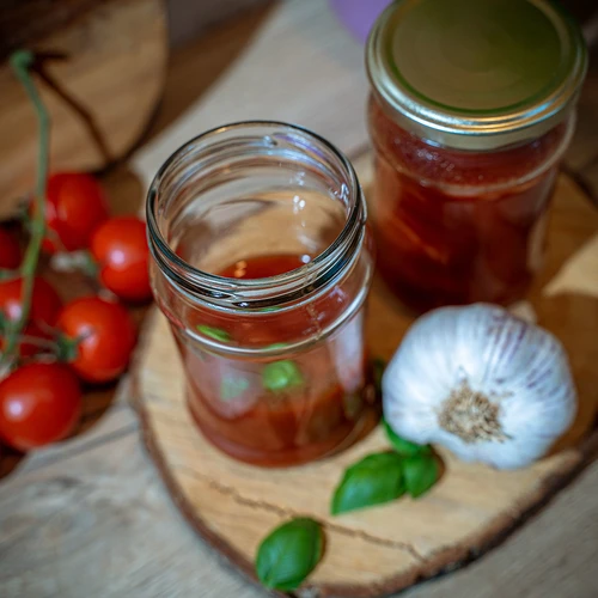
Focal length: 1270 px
Query: What is the direct line distance between the jar rim at (266,285) and the garlic skin at (481,385)? (Unit: millimetres)
Result: 83 millimetres.
Query: farther from camera: the red cherry tomato at (98,337) than the jar rim at (266,285)?
Result: Yes.
Query: Say the depth of the garlic skin. (Unit: millimetres)
Result: 383 millimetres.
Query: Tell me how far into the scene pixel (239,486) sits, measured from the camera. (Unit: millimetres)
Result: 416 millimetres.
